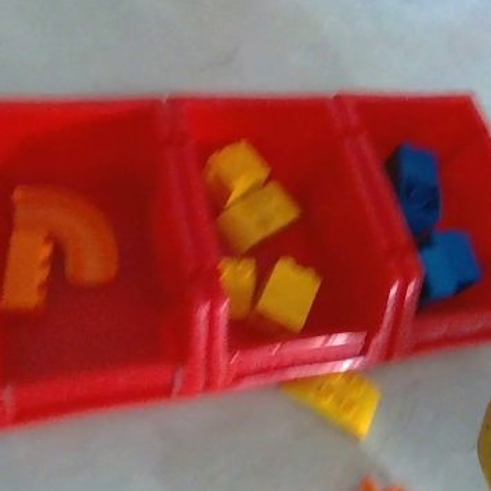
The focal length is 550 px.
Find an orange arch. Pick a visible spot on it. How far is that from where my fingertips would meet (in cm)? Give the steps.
Where the fingertips would meet: pixel (206, 430), depth: about 9.3 cm
Orange arch: pixel (69, 235), depth: about 35.2 cm
Ahead = object depth - fingertip depth = 35.2 - 9.3 = 25.9 cm
Right of the fingertips: about -8.6 cm
Down from the fingertips: about -2.8 cm
Total distance = sqrt(ahead^2 + right^2 + down^2) = sqrt(25.9^2 + (-8.6)^2 + (-2.8)^2) = 27.4 cm
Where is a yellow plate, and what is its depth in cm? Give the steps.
Pixel: (335, 399)
Opposite edges: (322, 415), (347, 373)
Apparent size = sqrt((347 - 322)^2 + (415 - 373)^2) = 49 px
Physical size: about 3.1 cm
Distance from the camera = focal length * physical size / apparent size = 550 * 3.1 / 49 = 34.8 cm
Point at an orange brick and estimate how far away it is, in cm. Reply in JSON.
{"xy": [24, 271], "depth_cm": 32.0}
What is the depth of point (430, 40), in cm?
56.2
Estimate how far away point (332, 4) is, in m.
0.553
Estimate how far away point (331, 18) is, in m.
0.543
